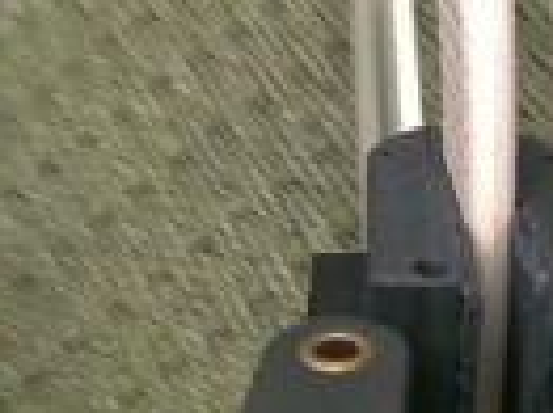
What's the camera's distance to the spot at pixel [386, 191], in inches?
about 3.8 inches

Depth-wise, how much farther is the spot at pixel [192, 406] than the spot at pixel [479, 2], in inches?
about 5.4 inches

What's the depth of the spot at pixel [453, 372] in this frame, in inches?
about 3.1 inches

